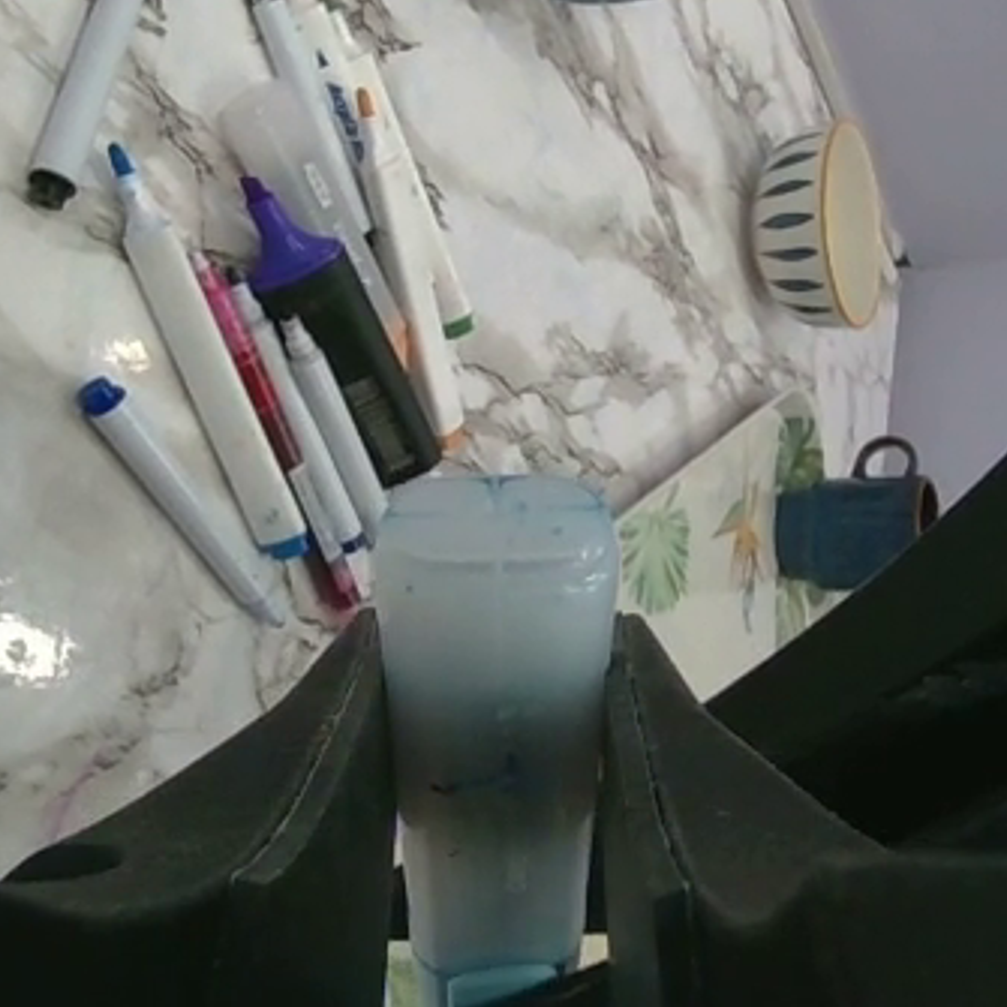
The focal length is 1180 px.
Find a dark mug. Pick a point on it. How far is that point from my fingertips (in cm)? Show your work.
Where the fingertips would meet: pixel (507, 647), depth ≈ 14.9 cm
Dark mug: pixel (840, 527), depth ≈ 63.6 cm
Ahead = object depth − fingertip depth = 63.6 − 14.9 = 48.7 cm
Right of the fingertips ≈ 15.9 cm
Down from the fingertips ≈ -0.3 cm
Distance = √(ahead² + right² + down²) = √(48.7² + 15.9² + (-0.3)²) = 51.2 cm
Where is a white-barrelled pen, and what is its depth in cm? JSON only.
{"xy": [211, 530], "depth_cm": 29.5}
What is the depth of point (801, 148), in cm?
60.8
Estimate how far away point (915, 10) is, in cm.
74.6
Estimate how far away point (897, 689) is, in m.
0.157
